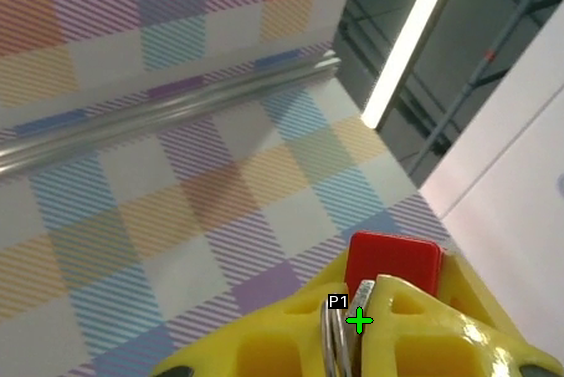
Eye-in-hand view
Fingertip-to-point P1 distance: 1.7 cm.
